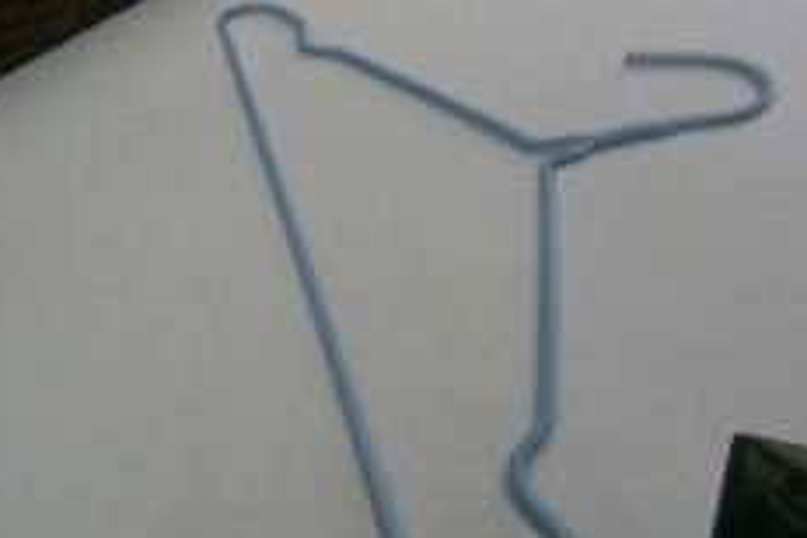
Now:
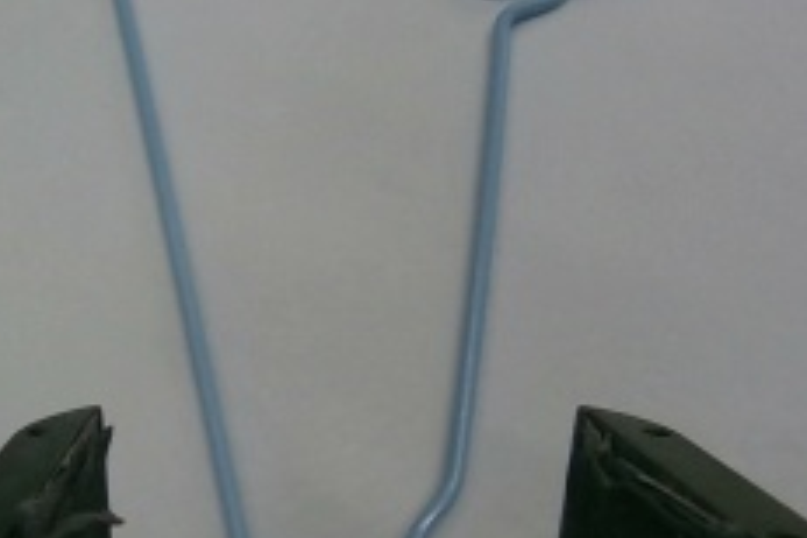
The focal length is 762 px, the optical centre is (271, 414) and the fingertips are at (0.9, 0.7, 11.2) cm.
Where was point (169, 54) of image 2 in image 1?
[303, 186]
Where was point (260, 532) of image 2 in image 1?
[387, 463]
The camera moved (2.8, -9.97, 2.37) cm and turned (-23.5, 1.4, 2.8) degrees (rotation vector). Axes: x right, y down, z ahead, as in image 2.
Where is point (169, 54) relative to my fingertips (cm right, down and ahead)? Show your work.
Same point in image 1: (303, 186)
Lens distortion: small
Without the rotation = (303, 186) rotated by (23.5, -1.4, -2.8) degrees = (267, -230)
Disparity in y = -230 − 54 = -284 px
Pixels from centre = -230 − 414 = -644 px
Depth = (focal length × move down − pixels from centre × move ahead) ÷ disparity = (762 × (-9.97) − (-644) × 2.37) ÷ (-284) = (-7597.14 − (-1526.28)) ÷ (-284) = -6070.86 ÷ (-284) = 21.4 cm
Right of the camera = (x − centre x) × depth ÷ focal length = (169 − 271) × 21.4 ÷ 762 = -2.9 cm
Down from the camera = (y − centre y) × depth ÷ focal length = (54 − 414) × 21.4 ÷ 762 = -10.1 cm
From the fingertips = (right, down, depth) − fingertips = (-2.9, -10.1, 21.4) − (0.9, 0.7, 11.2) = (-3.8, -10.8, 10.2) cm
Between the fingers? no
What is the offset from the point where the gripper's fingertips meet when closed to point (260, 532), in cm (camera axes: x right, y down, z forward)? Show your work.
Same point in image 1: (387, 463)
Lens distortion: small
Without the rotation = (387, 463) rotated by (23.5, -1.4, -2.8) degrees = (369, 134)
Disparity in y = 134 − 532 = -398 px
Pixels from centre = 134 − 414 = -280 px
Depth = (focal length × move down − pixels from centre × move ahead) ÷ disparity = (762 × (-9.97) − (-280) × 2.37) ÷ (-398) = (-7597.14 − (-663.6)) ÷ (-398) = -6933.54 ÷ (-398) = 17.4 cm
Right of the camera = (x − centre x) × depth ÷ focal length = (260 − 271) × 17.4 ÷ 762 = -0.3 cm
Down from the camera = (y − centre y) × depth ÷ focal length = (532 − 414) × 17.4 ÷ 762 = 2.7 cm
From the fingertips = (right, down, depth) − fingertips = (-0.3, 2.7, 17.4) − (0.9, 0.7, 11.2) = (-1.2, 2.0, 6.2) cm
Between the fingers? no
